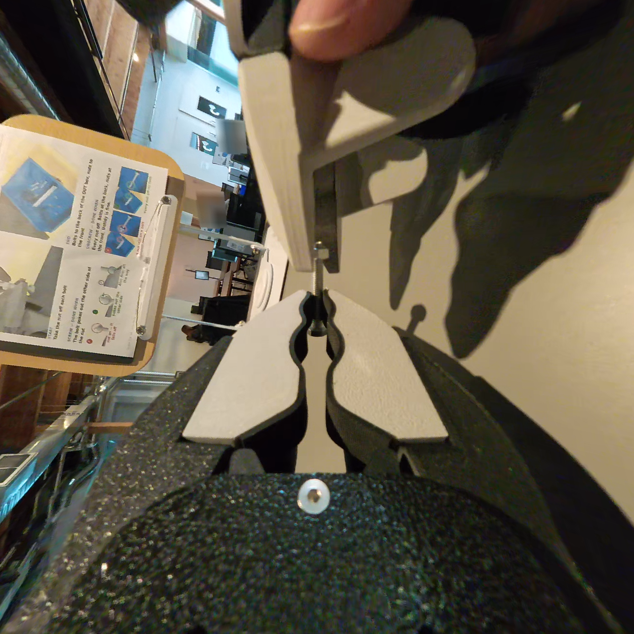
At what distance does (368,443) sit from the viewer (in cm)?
6.7

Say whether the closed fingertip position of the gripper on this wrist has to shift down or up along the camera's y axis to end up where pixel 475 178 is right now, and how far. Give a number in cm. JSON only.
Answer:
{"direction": "up", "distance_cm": 5.6}

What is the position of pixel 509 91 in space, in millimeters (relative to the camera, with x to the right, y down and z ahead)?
(87, -102, 120)

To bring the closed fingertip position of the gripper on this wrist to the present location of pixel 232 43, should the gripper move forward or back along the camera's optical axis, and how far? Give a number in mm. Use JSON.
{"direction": "back", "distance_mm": 77}

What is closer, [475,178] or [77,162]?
[475,178]

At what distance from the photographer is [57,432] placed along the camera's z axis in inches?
166.41

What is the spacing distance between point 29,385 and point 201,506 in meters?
6.218

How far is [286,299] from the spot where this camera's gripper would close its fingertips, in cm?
3.0

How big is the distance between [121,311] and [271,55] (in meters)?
0.422

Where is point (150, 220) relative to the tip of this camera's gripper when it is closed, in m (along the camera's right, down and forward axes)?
(-0.245, -0.133, 0.247)

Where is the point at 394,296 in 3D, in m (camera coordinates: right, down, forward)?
(0.047, -0.013, 0.163)

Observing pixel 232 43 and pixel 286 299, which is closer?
pixel 232 43

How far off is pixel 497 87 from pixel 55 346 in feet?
1.724

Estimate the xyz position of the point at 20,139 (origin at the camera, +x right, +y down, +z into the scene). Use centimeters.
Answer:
(-39.3, -23.6, 35.2)

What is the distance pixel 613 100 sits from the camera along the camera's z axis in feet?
0.285

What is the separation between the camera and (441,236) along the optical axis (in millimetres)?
139

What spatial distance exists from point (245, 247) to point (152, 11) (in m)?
2.302

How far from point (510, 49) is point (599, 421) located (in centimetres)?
13.8

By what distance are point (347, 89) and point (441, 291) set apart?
96mm

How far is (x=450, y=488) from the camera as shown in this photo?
5.4 centimetres

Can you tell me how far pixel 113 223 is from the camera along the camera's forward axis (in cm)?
37.9

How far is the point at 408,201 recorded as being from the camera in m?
0.167

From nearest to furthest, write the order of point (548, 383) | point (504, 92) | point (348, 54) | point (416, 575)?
point (416, 575), point (348, 54), point (548, 383), point (504, 92)

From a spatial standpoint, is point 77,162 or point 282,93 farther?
point 77,162

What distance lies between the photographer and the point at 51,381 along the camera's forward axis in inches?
195.45

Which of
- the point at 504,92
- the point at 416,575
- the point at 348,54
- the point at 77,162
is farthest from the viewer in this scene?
the point at 77,162

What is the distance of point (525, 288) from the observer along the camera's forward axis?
0.329 feet
